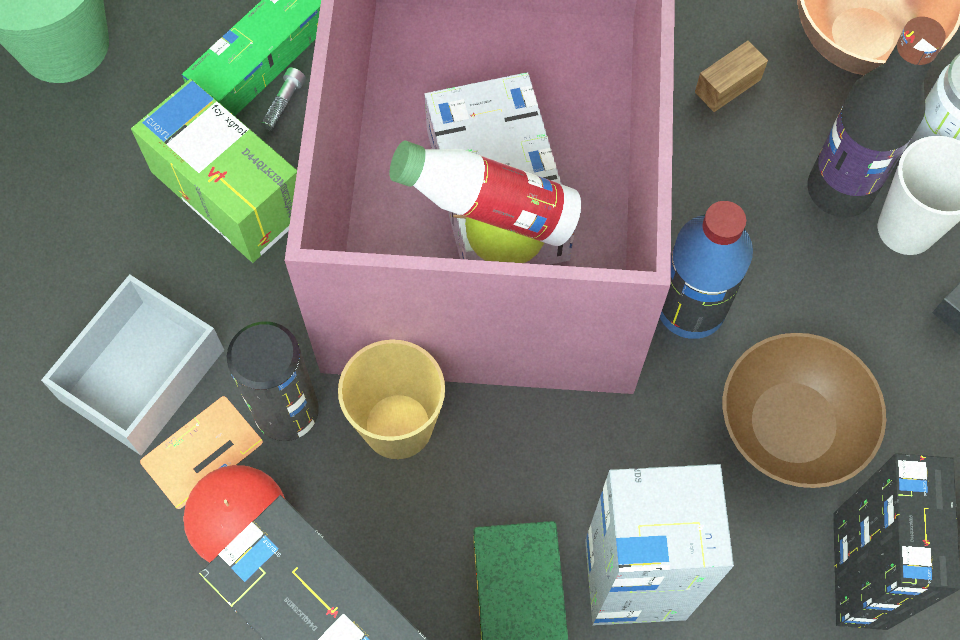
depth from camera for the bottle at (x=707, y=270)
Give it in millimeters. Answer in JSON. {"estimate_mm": 983}
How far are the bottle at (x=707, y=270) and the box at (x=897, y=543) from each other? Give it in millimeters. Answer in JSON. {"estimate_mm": 245}
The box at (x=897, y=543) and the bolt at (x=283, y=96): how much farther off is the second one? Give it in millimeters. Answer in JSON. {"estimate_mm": 303}
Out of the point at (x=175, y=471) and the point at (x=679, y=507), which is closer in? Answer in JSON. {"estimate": "point at (x=679, y=507)"}
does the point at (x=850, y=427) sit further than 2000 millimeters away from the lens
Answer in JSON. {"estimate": false}
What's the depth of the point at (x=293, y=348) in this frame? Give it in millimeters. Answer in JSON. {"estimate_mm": 947}
